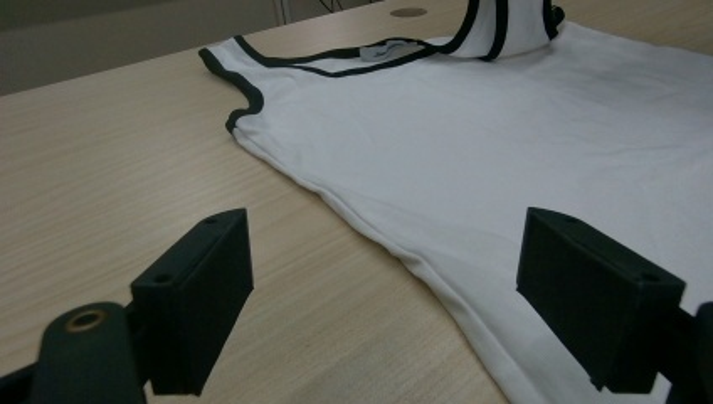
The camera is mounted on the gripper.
Operator: What depth does the camera see pixel (105, 219) at in centimeters?
Robot: It's 19.7 centimetres away.
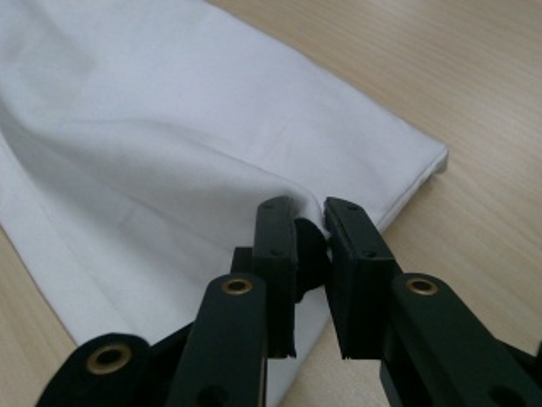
Operator: What depth does the camera see pixel (44, 321) at in centimeters?
Robot: It's 14.8 centimetres away.
